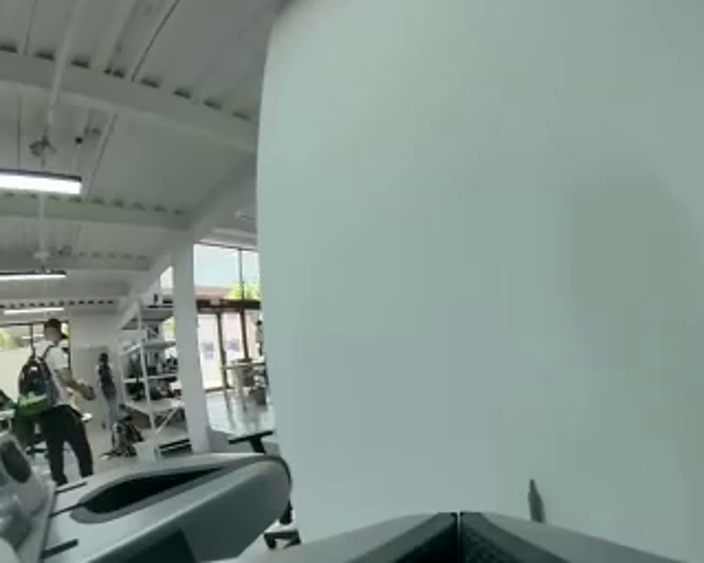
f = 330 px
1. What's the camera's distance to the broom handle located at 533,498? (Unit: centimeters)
approximately 47.2 cm
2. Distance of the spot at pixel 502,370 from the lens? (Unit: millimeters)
approximately 549 mm
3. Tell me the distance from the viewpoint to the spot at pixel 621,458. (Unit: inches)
approximately 14.7 in
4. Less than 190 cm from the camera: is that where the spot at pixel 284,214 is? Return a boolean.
true
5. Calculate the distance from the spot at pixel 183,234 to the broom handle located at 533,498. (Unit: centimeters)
approximately 508.8 cm
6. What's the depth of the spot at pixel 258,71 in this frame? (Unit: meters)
approximately 2.315 m
